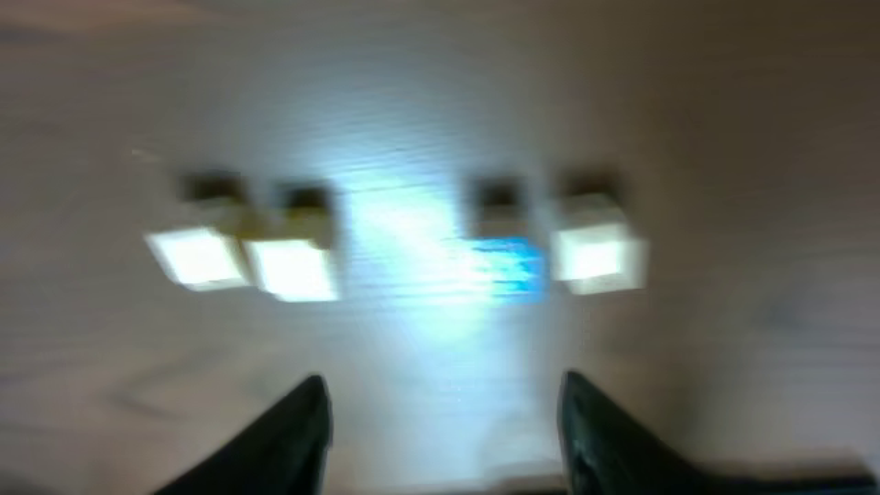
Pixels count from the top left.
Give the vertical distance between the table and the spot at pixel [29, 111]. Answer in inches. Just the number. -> 0.0
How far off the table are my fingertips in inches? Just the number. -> 5.3
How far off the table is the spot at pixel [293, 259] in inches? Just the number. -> 1.2
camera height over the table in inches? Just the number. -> 7.7
